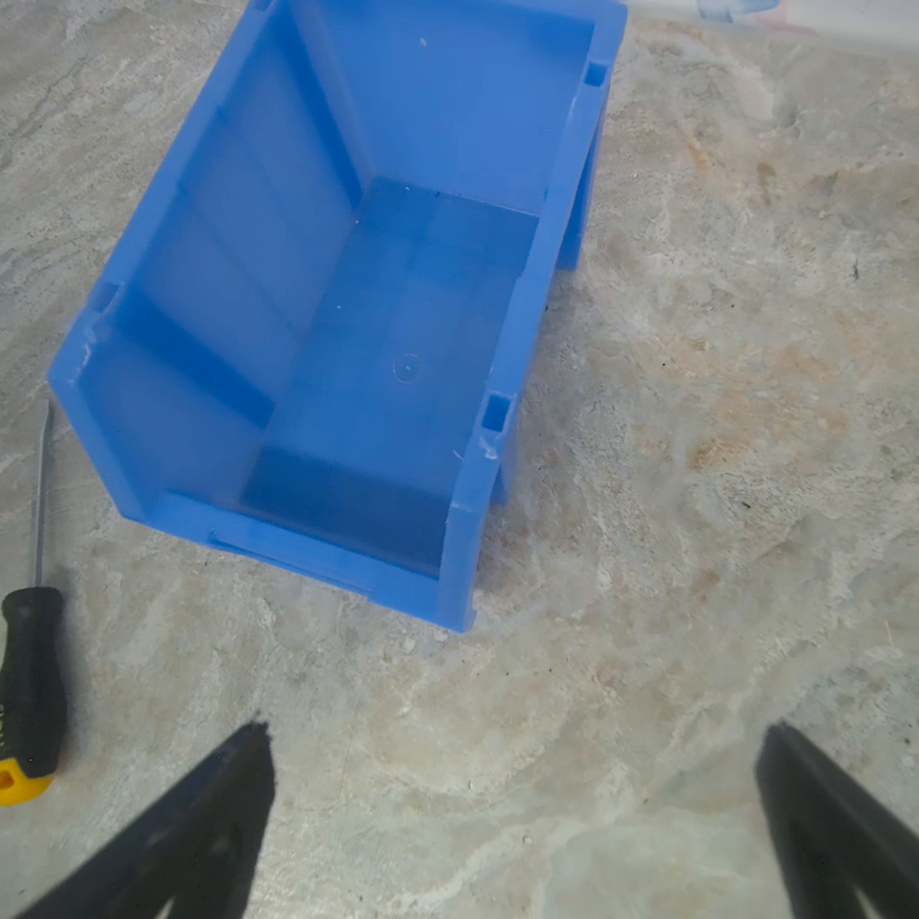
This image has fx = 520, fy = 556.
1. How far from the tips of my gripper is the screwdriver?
271 millimetres
